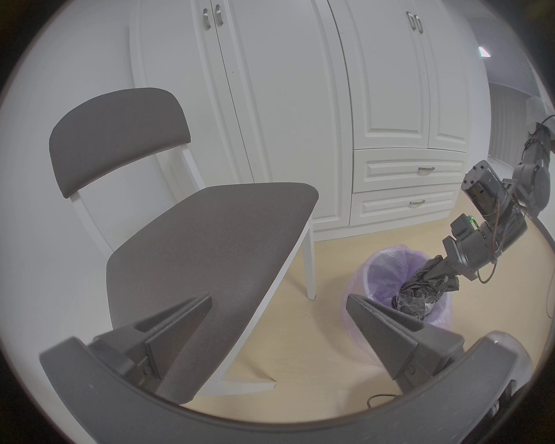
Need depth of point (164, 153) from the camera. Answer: 50.3 centimetres.
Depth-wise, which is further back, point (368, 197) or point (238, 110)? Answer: Point (368, 197).
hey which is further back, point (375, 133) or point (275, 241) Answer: Point (375, 133).
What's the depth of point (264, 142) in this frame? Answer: 49.8 centimetres.
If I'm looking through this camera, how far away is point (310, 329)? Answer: 42.7 centimetres.
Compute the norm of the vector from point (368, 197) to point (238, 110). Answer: 63.5 centimetres.
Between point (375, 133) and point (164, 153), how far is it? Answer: 84.7 centimetres.
